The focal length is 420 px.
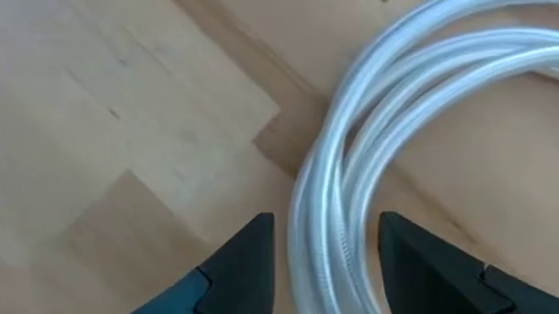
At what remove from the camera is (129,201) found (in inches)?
4.92

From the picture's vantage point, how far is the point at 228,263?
0.07 metres

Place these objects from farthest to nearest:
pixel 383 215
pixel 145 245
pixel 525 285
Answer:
pixel 145 245, pixel 383 215, pixel 525 285

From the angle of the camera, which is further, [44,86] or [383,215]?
[44,86]

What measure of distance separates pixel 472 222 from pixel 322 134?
0.05m

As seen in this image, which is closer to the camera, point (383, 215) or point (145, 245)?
point (383, 215)

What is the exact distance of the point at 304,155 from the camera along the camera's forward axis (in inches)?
4.88

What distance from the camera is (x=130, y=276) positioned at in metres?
0.12

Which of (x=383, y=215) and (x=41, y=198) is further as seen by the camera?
(x=41, y=198)

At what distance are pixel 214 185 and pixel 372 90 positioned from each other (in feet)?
0.17

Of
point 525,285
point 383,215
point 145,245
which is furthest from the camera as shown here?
point 145,245

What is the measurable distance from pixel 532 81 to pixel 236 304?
0.364ft

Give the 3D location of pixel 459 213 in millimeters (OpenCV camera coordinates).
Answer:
(53, 16, 122)

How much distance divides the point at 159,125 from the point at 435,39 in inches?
3.33

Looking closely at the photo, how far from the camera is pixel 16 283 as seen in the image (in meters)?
0.12

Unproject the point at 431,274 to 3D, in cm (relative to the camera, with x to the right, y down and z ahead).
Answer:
(2.7, 2.1, 7.3)

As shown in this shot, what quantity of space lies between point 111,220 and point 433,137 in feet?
0.32

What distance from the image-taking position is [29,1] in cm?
12.8

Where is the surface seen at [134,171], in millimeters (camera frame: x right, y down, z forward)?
(-42, 4, 125)

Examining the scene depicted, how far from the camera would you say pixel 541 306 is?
59mm

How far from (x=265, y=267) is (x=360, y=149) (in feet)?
0.16

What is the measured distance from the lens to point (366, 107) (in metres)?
0.12

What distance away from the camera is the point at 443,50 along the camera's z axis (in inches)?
4.67
